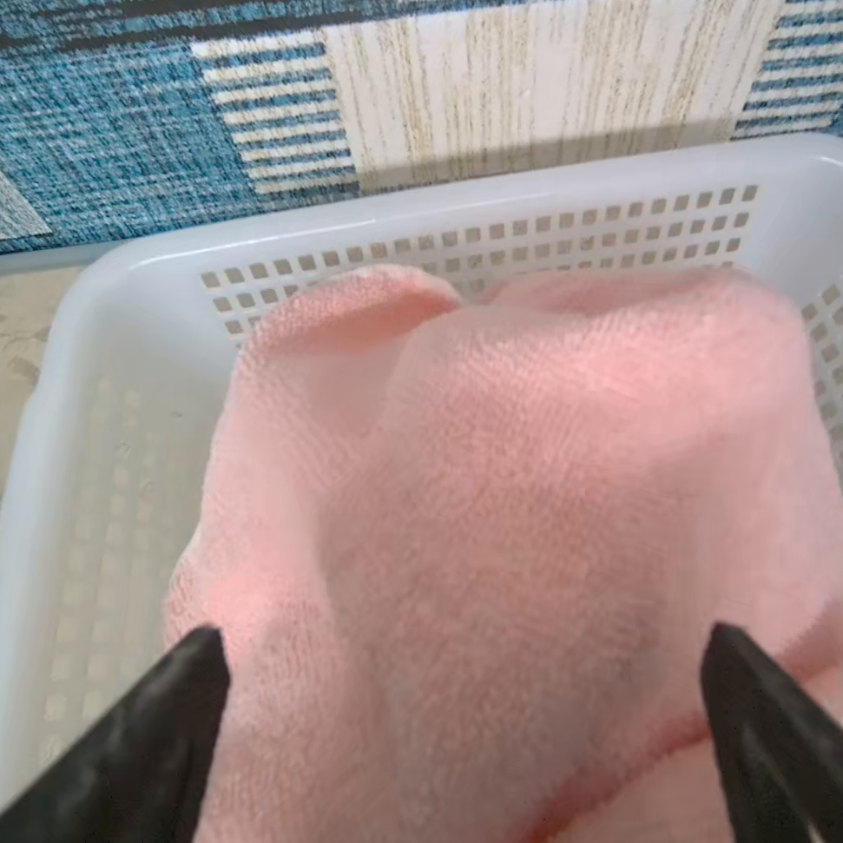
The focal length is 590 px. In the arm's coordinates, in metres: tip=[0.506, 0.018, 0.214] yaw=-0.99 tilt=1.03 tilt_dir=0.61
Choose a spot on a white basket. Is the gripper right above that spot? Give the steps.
White basket: at (453, 200)
Where the gripper would land: (479, 707)
Gap right in the picture ≈ -0.005 m
Gap up in the picture ≈ 0.171 m
Picture right, in the arm's axes = (cos(yaw), sin(yaw)) = (cos(-0.99), sin(-0.99)) = (0.549, -0.836)
Picture up, in the arm's axes = (-sin(yaw), cos(yaw)) = (0.836, 0.549)
Move = gap right · picture right + gap up · picture up = -0.005 · (0.549, -0.836) + 0.171 · (0.836, 0.549) = (0.140, 0.098) m
Target = tip + move = (0.506, 0.018) + (0.140, 0.098) = (0.646, 0.116) m
Distance to move = √(0.140² + 0.098²) = 0.171 m
Lined up (within 0.02 m)? 0.171 ≥ 0.02, so no
